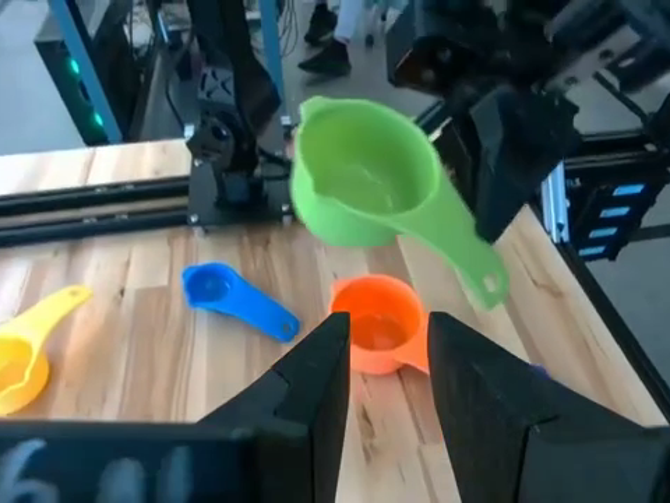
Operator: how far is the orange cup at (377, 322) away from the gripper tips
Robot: 13.8 in
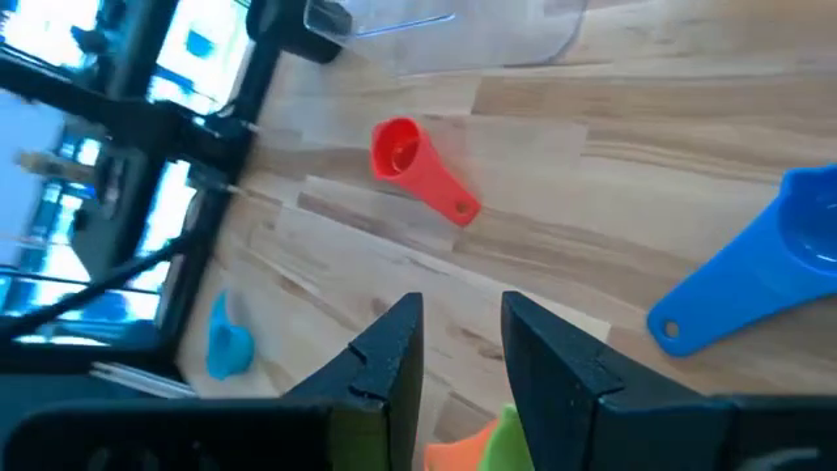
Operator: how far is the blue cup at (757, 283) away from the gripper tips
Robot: 7.0 in
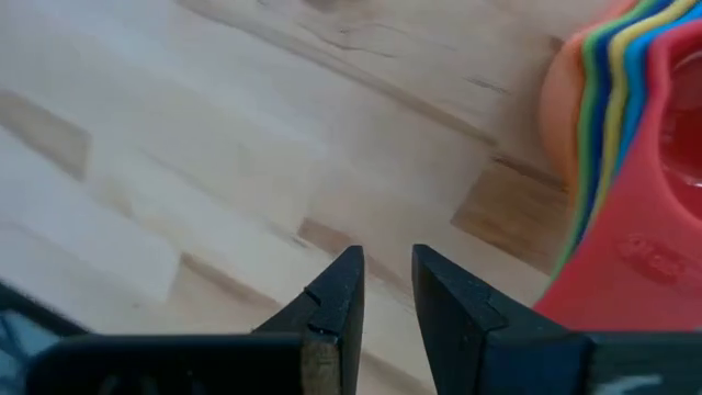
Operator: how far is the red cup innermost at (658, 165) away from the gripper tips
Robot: 2.8 in
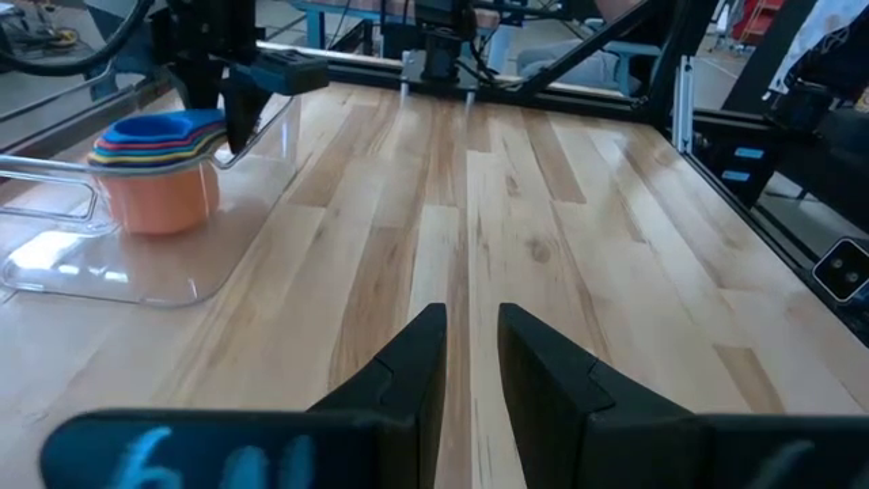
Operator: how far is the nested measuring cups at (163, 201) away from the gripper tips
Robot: 12.2 in
